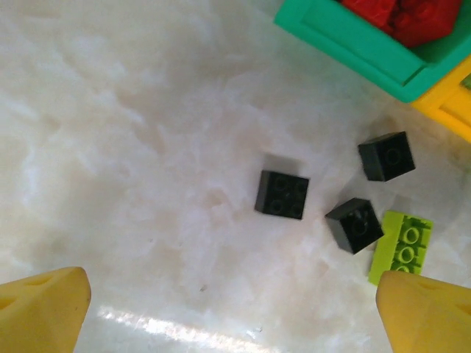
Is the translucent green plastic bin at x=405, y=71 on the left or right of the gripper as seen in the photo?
Right.
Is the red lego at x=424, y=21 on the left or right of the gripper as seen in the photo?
Right.
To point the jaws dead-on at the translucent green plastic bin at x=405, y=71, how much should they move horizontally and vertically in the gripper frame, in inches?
Right 4.7 inches and up 2.0 inches.
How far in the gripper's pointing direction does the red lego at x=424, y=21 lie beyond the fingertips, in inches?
Approximately 6.1 inches.
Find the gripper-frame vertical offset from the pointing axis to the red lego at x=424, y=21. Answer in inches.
Up 3.3 inches.
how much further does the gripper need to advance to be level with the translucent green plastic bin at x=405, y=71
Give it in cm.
Approximately 14.5 centimeters.
